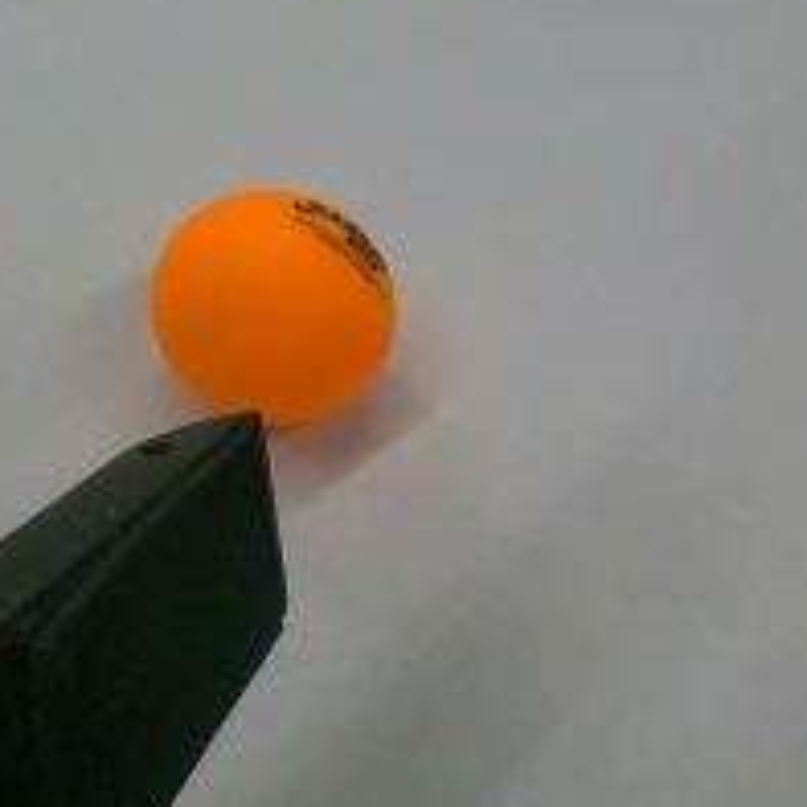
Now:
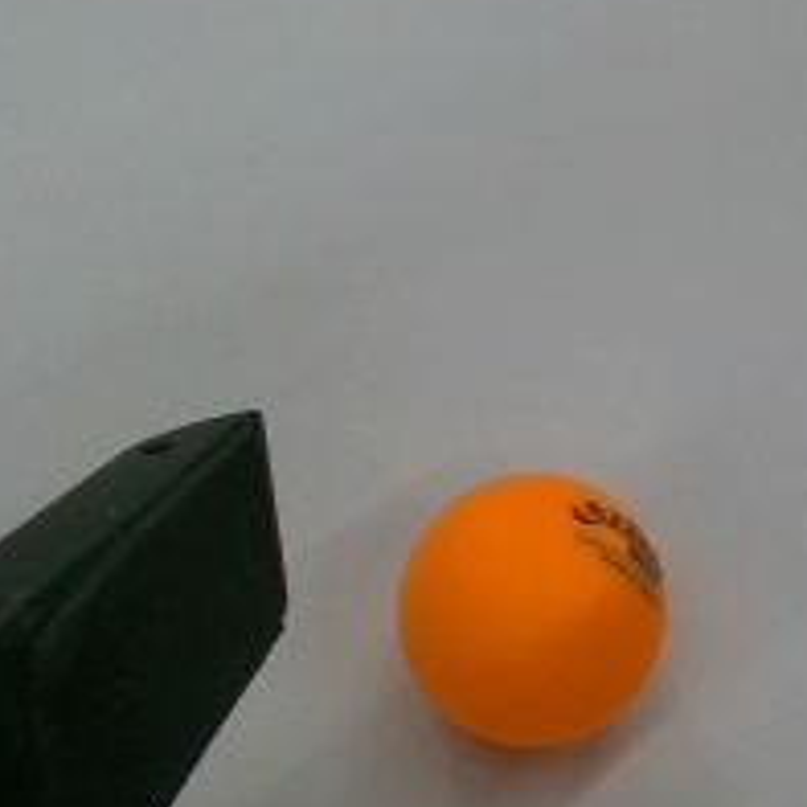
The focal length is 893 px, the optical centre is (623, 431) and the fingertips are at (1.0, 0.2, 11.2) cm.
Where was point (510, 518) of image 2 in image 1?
[237, 214]
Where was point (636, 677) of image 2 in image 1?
[364, 351]
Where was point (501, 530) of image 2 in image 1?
[229, 222]
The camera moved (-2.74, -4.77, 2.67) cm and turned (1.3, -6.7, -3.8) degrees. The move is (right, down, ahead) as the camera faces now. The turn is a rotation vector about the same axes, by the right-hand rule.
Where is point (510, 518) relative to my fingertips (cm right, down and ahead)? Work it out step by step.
Match in image 1: (237, 214)
Lens distortion: small
With the camera's turn undone = (237, 214) rotated by (-1.3, 6.7, 3.8) degrees = (371, 223)
Parallax in y = 223 − 518 = -295 px
Pixels from centre = 223 − 431 = -208 px
Depth = (focal length × move down − pixels from centre × move ahead) / parallax = (893 × (-4.77) − (-208) × 2.67) / (-295) = (-4259.61 − (-555.36)) / (-295) = -3704.25 / (-295) = 12.6 cm
Right of the camera = (x − centre x) × depth / focal length = (510 − 623) × 12.6 / 893 = -1.6 cm
Down from the camera = (y − centre y) × depth / focal length = (518 − 431) × 12.6 / 893 = 1.2 cm
From the fingertips = (right, down, depth) − fingertips = (-1.6, 1.2, 12.6) − (1.0, 0.2, 11.2) = (-2.6, 1.0, 1.4) cm
Between the fingers? maybe
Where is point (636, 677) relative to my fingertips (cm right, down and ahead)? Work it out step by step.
Match in image 1: (364, 351)
Lens distortion: small
With the camera's turn undone = (364, 351) rotated by (-1.3, 6.7, 3.8) degrees = (479, 360)
Parallax in y = 360 − 677 = -317 px
Pixels from centre = 360 − 431 = -71 px
Depth = (focal length × move down − pixels from centre × move ahead) / parallax = (893 × (-4.77) − (-71) × 2.67) / (-317) = (-4259.61 − (-189.57)) / (-317) = -4070.04 / (-317) = 12.8 cm
Right of the camera = (x − centre x) × depth / focal length = (636 − 623) × 12.8 / 893 = 0.2 cm
Down from the camera = (y − centre y) × depth / focal length = (677 − 431) × 12.8 / 893 = 3.5 cm
From the fingertips = (right, down, depth) − fingertips = (0.2, 3.5, 12.8) − (1.0, 0.2, 11.2) = (-0.8, 3.3, 1.6) cm
Between the fingers? no
